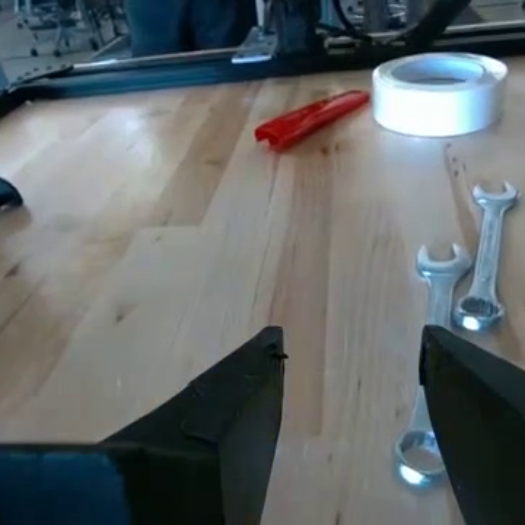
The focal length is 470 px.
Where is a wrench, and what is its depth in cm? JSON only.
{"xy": [419, 460], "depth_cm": 17.1}
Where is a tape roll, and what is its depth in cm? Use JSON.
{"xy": [438, 89], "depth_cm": 37.3}
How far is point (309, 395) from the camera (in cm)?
19.8
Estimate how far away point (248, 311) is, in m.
0.245
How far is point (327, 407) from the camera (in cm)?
19.3
